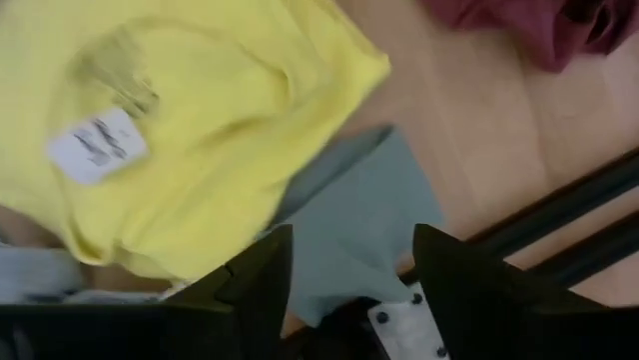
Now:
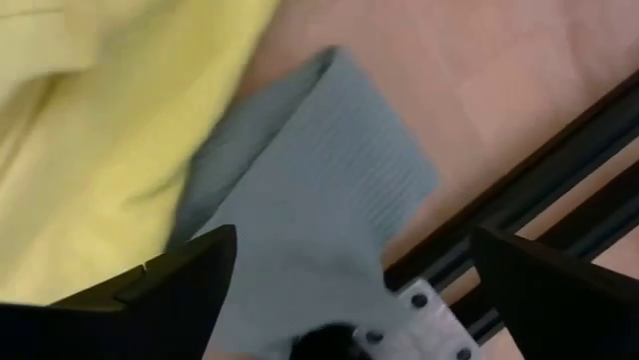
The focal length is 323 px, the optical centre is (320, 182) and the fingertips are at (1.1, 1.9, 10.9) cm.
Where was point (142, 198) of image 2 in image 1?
[267, 189]
